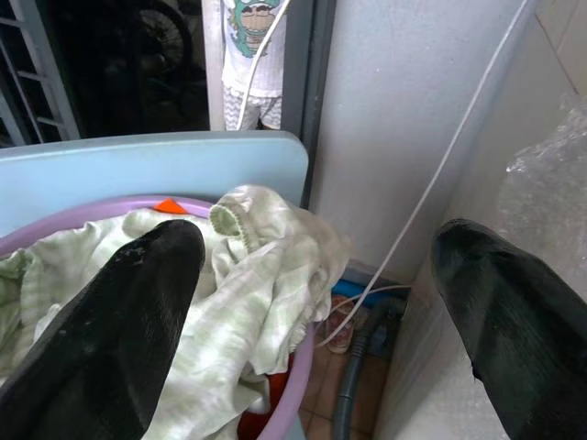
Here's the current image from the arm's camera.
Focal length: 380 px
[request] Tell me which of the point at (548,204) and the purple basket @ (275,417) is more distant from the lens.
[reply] purple basket @ (275,417)
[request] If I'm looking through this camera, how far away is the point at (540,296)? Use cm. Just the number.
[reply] 6.5
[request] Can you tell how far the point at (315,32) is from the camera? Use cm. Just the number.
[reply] 63.9
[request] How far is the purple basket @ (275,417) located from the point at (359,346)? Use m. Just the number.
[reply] 0.653
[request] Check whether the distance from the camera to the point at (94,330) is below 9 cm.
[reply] Yes
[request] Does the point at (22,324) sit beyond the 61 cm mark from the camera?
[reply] No
